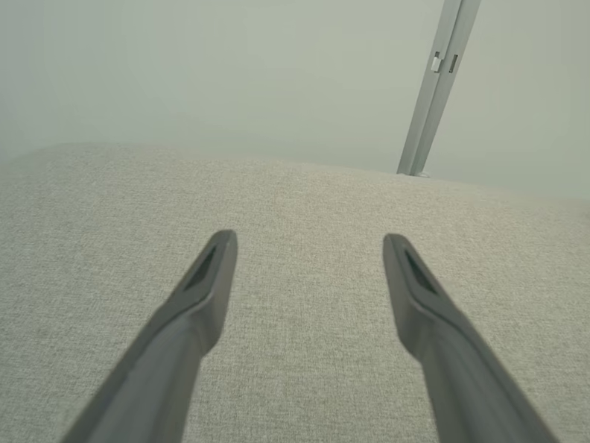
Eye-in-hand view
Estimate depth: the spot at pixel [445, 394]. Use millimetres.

67 millimetres.

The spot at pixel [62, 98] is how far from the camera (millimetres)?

742 millimetres.

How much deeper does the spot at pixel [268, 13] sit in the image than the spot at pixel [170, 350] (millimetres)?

597 millimetres.

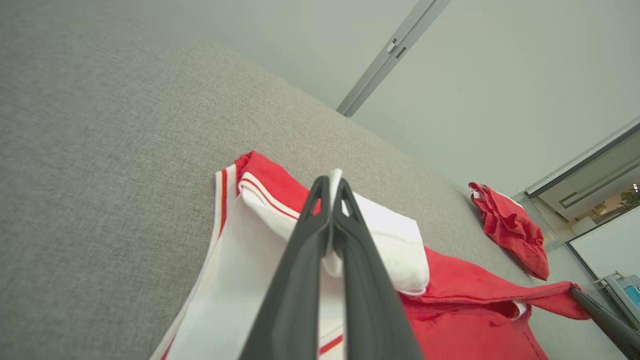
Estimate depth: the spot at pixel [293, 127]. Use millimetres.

287 millimetres.

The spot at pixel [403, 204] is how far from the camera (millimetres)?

320 millimetres.

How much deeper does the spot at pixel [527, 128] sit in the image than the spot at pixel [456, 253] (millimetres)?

555 millimetres.

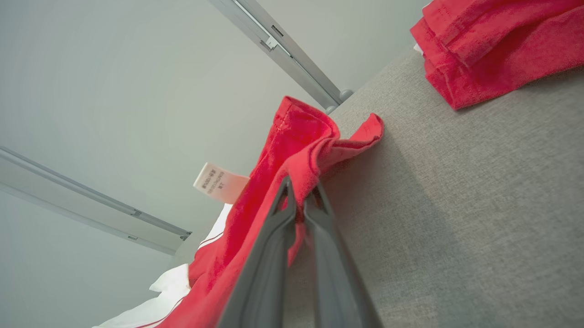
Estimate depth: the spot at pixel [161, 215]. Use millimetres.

1043 millimetres.

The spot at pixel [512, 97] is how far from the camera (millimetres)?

155 millimetres.

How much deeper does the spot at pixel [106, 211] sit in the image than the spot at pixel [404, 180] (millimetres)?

801 millimetres.

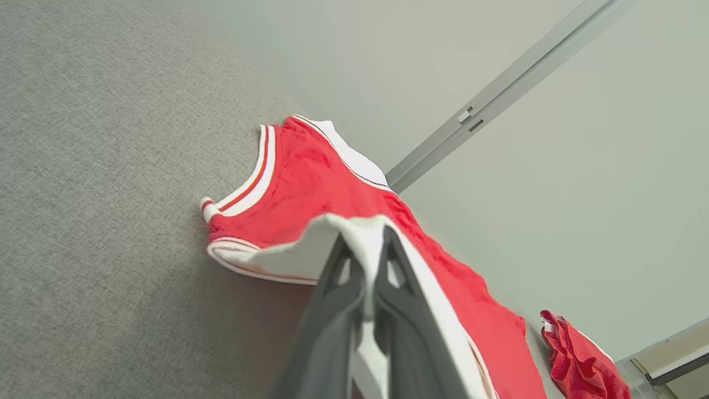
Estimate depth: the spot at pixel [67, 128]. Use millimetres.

208 millimetres.

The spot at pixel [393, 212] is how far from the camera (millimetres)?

439 millimetres.

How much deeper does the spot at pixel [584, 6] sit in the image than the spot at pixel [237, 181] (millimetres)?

423 millimetres.

